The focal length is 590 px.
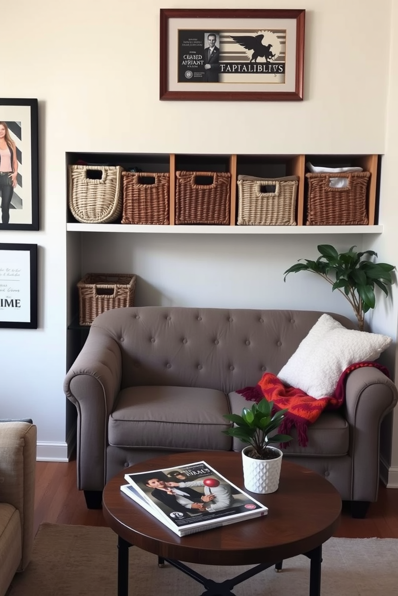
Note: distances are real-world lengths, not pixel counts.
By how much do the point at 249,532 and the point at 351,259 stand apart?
1.83 m

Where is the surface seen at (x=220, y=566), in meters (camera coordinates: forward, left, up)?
(2.22, -0.08, -1.01)

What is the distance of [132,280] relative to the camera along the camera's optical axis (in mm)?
3324

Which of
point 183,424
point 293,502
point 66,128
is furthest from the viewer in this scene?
point 66,128

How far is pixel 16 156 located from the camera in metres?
3.03

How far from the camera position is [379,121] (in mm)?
3023

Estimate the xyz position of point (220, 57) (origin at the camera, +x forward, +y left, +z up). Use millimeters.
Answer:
(3014, -111, 1230)

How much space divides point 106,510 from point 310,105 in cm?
223

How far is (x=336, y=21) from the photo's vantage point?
2.98 metres

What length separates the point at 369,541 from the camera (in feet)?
7.93

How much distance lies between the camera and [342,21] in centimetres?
298

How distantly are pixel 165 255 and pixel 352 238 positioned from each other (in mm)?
1094

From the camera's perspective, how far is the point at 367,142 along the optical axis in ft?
9.96

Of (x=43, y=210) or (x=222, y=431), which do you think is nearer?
(x=222, y=431)

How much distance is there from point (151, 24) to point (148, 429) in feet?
6.56

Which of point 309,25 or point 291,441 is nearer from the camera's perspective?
point 291,441

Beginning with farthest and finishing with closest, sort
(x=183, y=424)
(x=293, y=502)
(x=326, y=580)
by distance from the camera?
1. (x=183, y=424)
2. (x=326, y=580)
3. (x=293, y=502)

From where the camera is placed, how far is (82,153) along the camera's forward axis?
3137 millimetres

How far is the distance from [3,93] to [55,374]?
4.84 feet

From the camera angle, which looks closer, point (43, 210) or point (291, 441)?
point (291, 441)

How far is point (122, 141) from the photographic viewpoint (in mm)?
3033

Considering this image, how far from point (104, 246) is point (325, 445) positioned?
68.1 inches

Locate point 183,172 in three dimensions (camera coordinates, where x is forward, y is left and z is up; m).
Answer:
(3.04, 0.08, 0.65)
